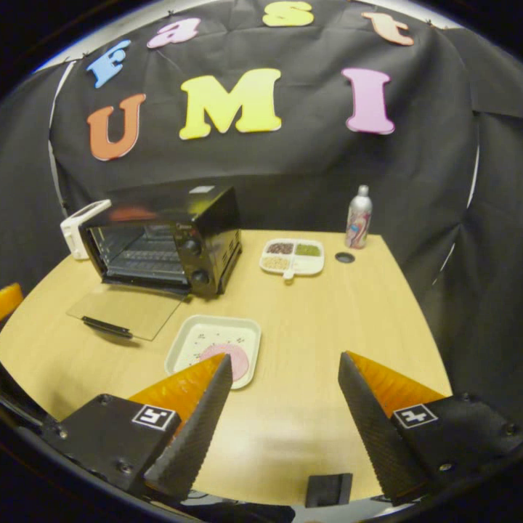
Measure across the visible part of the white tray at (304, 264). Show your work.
True size ≈ 16.1 cm
Opposite edges: (260, 258), (324, 258)
Apparent size = 324 - 260 = 64 px
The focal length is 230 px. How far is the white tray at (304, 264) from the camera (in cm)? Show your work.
Distance = focal length · true size / apparent size = 230 · 16.1 / 64 = 57.9 cm
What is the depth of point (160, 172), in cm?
71.7
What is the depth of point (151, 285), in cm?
48.0
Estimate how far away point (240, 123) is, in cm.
60.9
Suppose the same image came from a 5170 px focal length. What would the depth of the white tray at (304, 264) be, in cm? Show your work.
Distance = focal length · true size / apparent size = 5170 · 16.1 / 64 = 1300.6 cm
